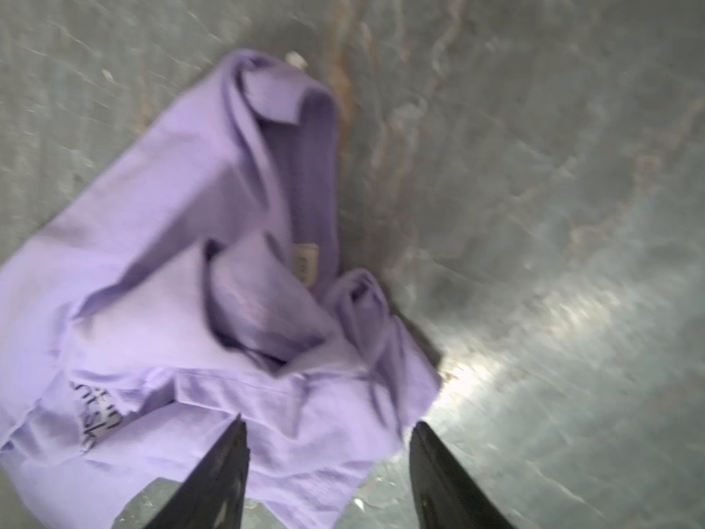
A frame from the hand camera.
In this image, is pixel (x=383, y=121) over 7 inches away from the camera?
no
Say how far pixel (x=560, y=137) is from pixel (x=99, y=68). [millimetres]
~215 millimetres
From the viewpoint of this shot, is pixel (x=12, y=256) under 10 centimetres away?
no
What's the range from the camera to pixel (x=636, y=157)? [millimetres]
~94 millimetres
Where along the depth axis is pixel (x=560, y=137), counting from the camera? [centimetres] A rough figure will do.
~10 centimetres
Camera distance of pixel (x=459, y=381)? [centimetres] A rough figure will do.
~13 centimetres
